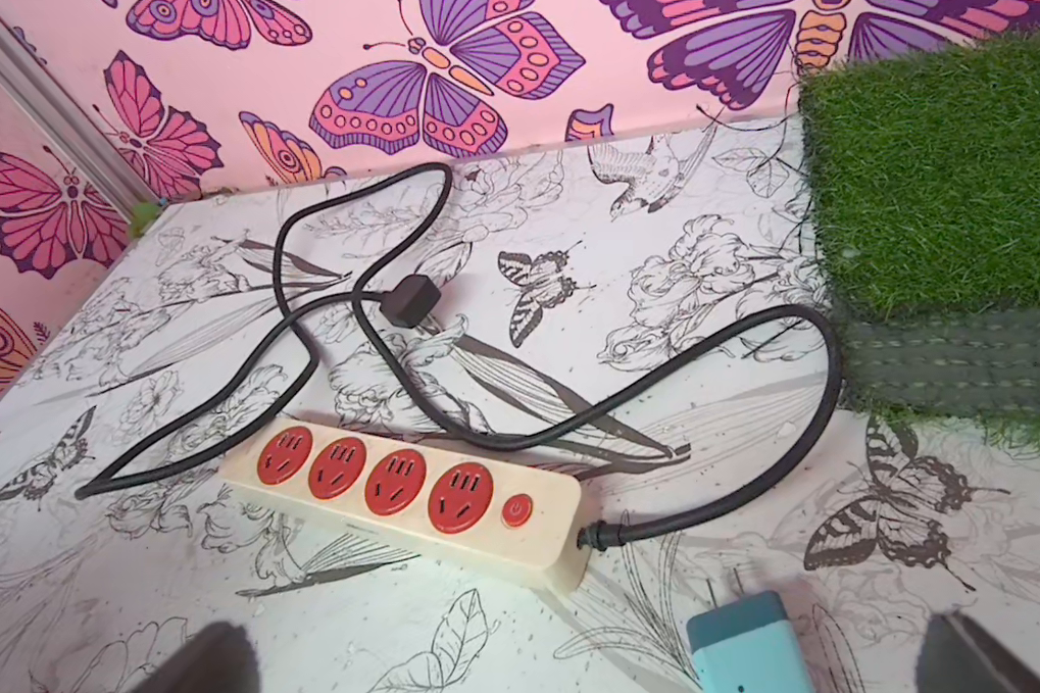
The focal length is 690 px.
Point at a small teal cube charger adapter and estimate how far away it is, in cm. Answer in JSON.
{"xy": [751, 677], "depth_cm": 26.6}
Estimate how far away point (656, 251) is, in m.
0.481
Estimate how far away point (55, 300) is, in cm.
76.8
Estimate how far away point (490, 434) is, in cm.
42.0
